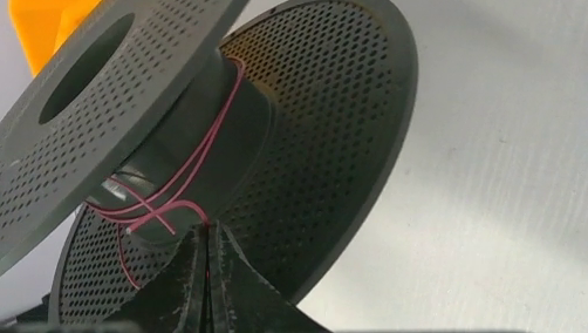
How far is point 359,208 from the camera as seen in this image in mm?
141

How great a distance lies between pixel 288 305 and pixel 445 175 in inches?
6.54

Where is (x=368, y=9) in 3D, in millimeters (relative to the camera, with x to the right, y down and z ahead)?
(27, -58, 194)

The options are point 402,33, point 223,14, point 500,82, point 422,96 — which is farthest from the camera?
point 422,96

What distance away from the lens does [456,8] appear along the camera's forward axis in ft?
0.696

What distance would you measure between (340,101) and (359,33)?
0.103 feet

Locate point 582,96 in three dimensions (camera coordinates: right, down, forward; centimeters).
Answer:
(9.7, -2.4, 18.8)

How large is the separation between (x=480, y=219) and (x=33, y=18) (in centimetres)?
43.4

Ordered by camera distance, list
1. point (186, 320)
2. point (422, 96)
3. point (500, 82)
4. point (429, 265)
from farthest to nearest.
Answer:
point (429, 265), point (422, 96), point (500, 82), point (186, 320)

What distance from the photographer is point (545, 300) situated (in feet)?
0.715

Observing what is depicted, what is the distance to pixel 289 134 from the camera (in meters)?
0.178

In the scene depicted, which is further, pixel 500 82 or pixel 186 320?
pixel 500 82

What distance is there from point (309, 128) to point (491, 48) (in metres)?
0.083

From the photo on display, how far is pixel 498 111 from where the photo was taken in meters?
0.211

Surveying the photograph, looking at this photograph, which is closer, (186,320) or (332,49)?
(186,320)

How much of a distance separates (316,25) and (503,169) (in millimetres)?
94

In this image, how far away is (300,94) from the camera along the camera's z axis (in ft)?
0.615

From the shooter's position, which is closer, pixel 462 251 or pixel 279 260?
pixel 279 260

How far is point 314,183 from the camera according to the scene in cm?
15.8

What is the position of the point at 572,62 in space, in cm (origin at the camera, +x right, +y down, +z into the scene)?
(9.3, -3.5, 18.8)

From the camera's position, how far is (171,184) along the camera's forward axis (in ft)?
0.574

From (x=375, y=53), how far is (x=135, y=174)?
9.2 centimetres

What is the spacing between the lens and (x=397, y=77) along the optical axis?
16.3cm
